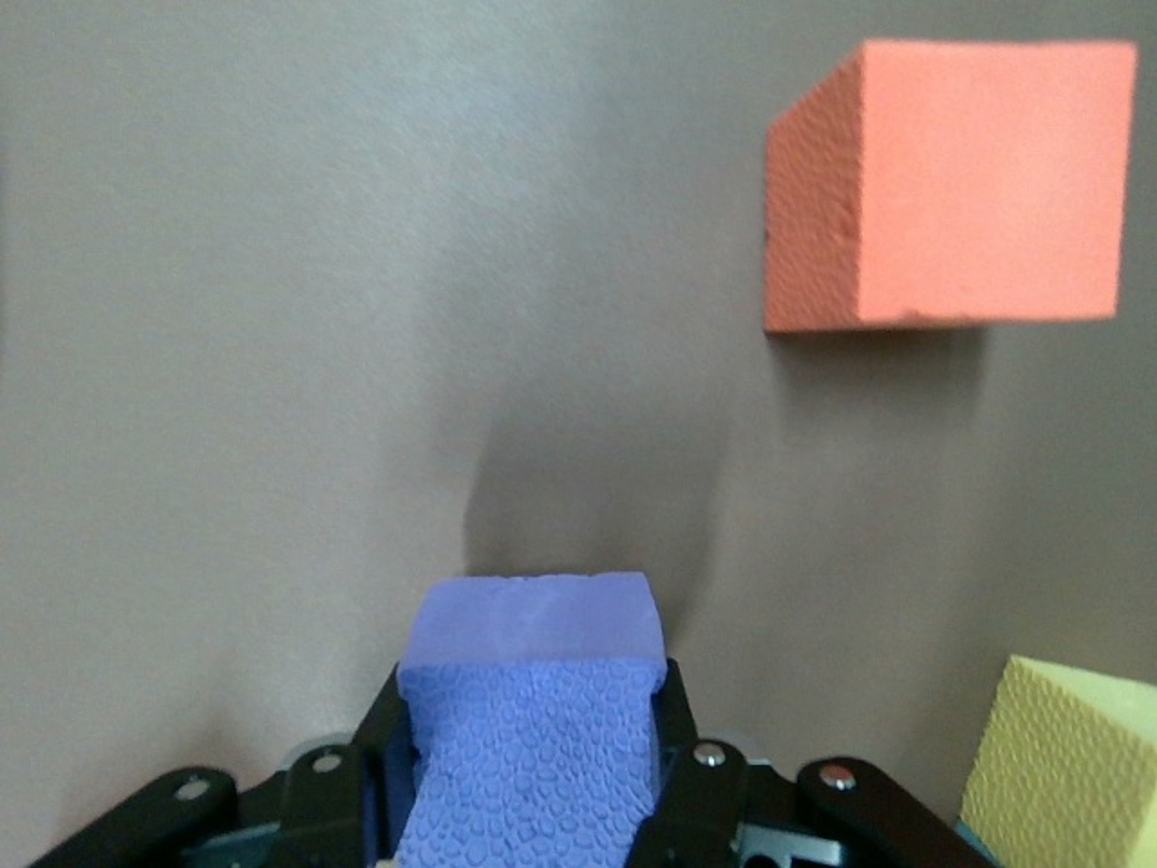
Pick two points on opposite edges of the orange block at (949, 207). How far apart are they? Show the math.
Real size ≈ 5.9 cm
Endpoints: (948, 324), (951, 42)
Apparent size = √((951 - 948)² + (324 - 42)²) = 282 px
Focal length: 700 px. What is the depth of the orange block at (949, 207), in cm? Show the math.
Distance = focal length · real size / apparent size = 700 · 5.9 / 282 = 14.6 cm
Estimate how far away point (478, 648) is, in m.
0.145
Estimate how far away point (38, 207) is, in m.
0.191
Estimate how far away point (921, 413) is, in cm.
21.7
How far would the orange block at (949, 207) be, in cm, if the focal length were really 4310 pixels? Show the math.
Distance = focal length · real size / apparent size = 4310 · 5.9 / 282 = 90.2 cm
